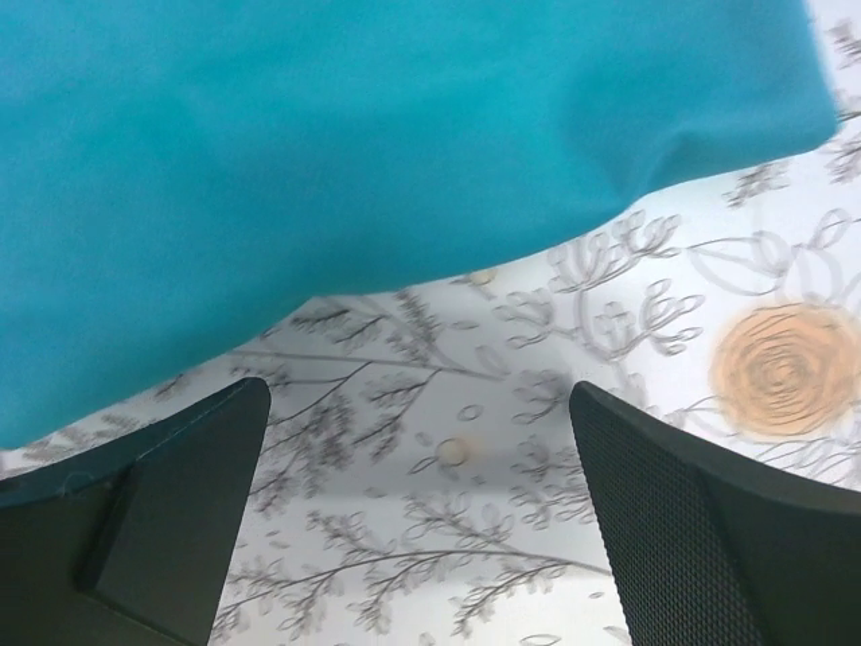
Report the distance the teal cloth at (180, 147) lies ahead of the fingertips along the gripper's heading. -> about 0.045 metres
Is the teal cloth positioned to the left or right of the gripper in this frame? -> left
